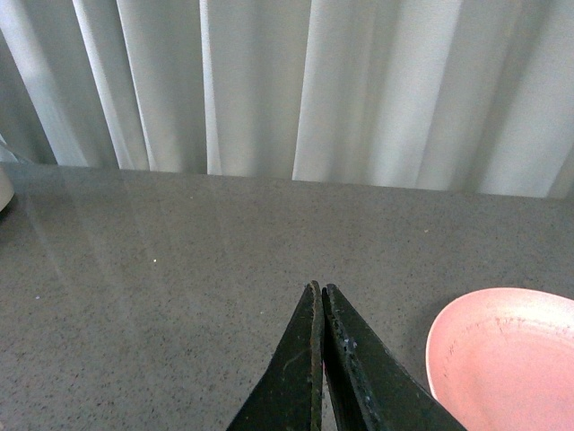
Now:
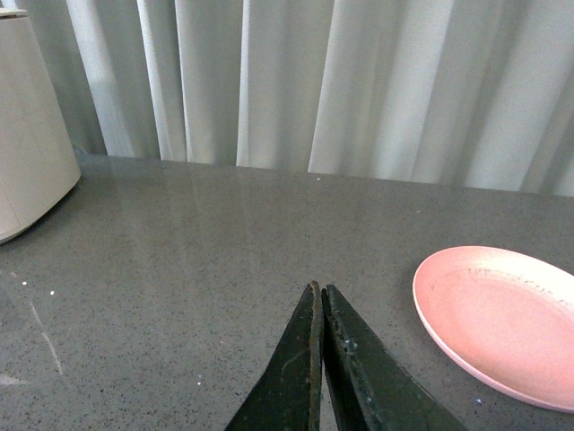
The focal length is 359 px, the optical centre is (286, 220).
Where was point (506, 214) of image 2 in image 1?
[534, 230]
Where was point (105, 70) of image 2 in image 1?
[38, 64]
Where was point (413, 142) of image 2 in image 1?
[417, 142]
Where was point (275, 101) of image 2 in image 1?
[248, 97]
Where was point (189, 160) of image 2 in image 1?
[152, 168]
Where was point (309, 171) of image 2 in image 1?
[294, 178]
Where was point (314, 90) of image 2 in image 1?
[295, 81]
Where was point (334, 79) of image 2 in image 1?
[318, 67]
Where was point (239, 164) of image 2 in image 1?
[210, 172]
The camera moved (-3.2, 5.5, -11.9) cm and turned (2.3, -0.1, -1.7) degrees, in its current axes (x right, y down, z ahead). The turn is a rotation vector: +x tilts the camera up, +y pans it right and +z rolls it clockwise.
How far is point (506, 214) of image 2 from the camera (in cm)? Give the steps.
Same point in image 1: (534, 230)
Lens distortion: small
Without the rotation = (534, 230) rotated by (-2.3, 0.1, 1.7) degrees = (535, 252)
Parallax in y = 252 - 214 = 38 px
Pixels from centre = 252 - 220 = 32 px
Depth = (focal length · move down - pixels from centre · move ahead) / parallax = (359 · 5.5 - 32 · (-11.9)) / 38 = (1974.5 - (-380.8)) / 38 = 2355.3 / 38 = 62.0 cm
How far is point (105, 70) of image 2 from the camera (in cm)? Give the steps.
Same point in image 1: (38, 64)
Lens distortion: small
Without the rotation = (38, 64) rotated by (-2.3, 0.1, 1.7) degrees = (48, 74)
Parallax in x = 48 - 105 = -57 px
Pixels from centre = 48 - 286 = -238 px
Depth = (focal length · move right - pixels from centre · move ahead) / parallax = (359 · (-3.2) - (-238) · (-11.9)) / (-57) = (-1148.8 - 2832.2) / (-57) = -3981 / (-57) = 69.8 cm
